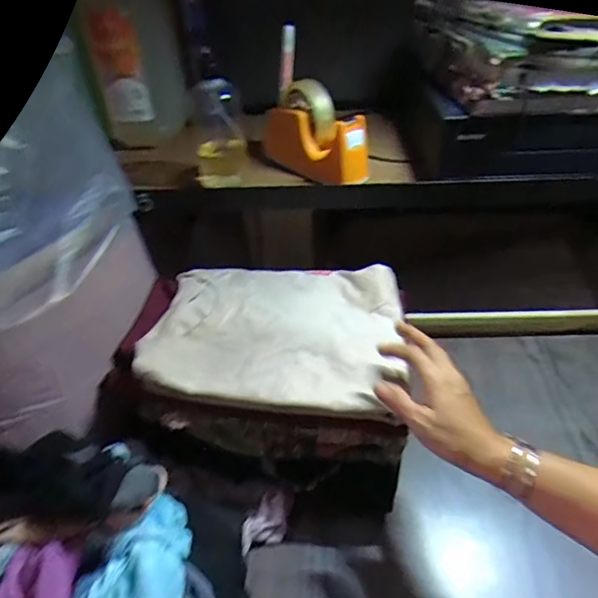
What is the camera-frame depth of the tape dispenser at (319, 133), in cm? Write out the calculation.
Edge pixels: (315, 80), (316, 182)
True span across the view ~ 15.2 cm
Span in the image = sqrt((316 - 315)**2 + (182 - 80)**2) = 102 px
Focal length ~ 470 px
Distance from the camera = focal length * true span / span in the image = 470 * 15.2 / 102 = 70.0 cm
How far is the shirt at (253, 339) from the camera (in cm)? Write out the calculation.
Edge pixels: (132, 364), (406, 366)
True span across the view ~ 34.3 cm
Span in the image = sqrt((406 - 132)**2 + (366 - 364)**2) = 274 px
Distance from the camera = focal length * true span / span in the image = 470 * 34.3 / 274 = 58.8 cm
